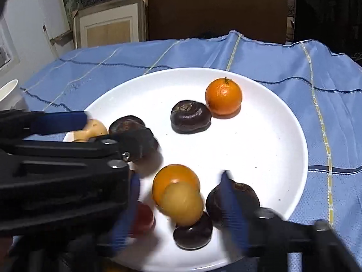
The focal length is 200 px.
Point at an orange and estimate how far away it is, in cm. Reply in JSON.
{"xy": [176, 179], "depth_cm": 14.3}
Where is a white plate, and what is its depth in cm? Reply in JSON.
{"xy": [270, 130], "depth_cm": 20.5}
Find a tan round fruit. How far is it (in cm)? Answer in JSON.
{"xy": [182, 203], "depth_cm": 12.1}
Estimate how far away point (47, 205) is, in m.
0.054
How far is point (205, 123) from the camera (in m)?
0.219
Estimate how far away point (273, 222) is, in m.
0.073
